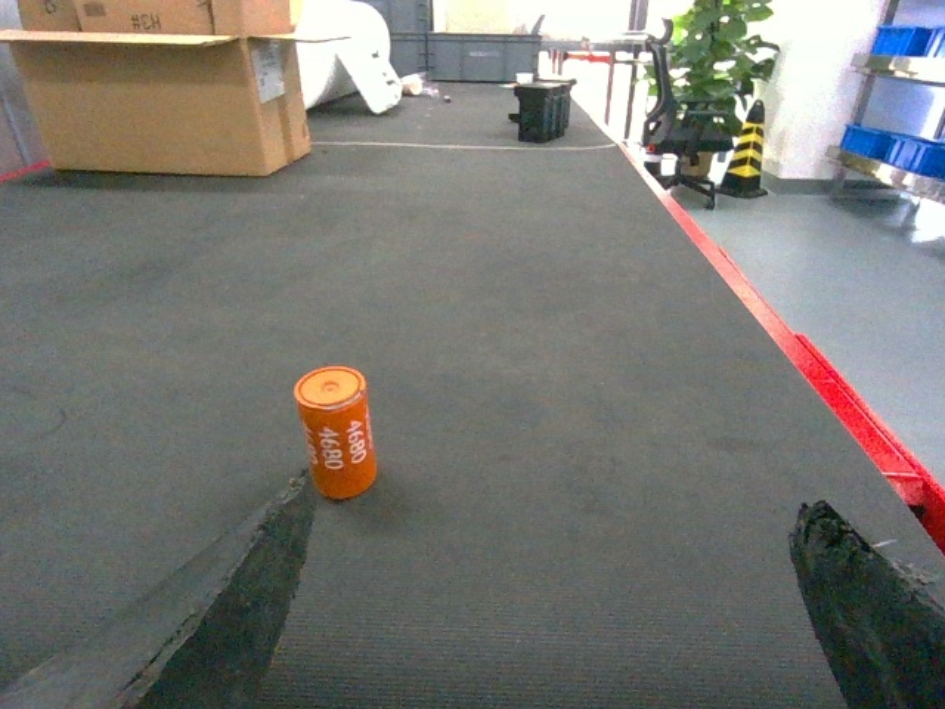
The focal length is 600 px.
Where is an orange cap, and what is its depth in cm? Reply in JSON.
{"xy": [335, 435], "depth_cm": 37.5}
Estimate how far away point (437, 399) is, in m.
0.512
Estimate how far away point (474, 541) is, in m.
0.379
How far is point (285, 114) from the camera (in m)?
1.242
